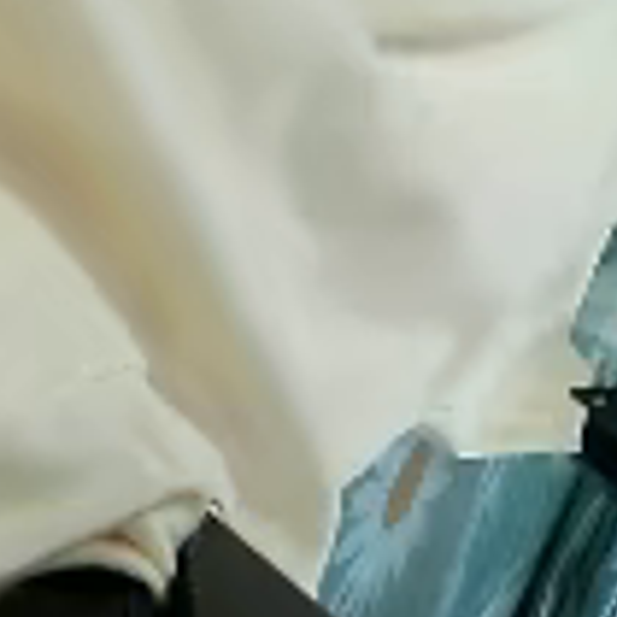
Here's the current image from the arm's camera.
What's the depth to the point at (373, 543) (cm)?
52.2

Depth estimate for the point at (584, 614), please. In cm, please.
93.6

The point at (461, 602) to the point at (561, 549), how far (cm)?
22.9

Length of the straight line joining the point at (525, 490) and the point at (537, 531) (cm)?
9.2

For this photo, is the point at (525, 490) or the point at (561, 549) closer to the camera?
point at (525, 490)

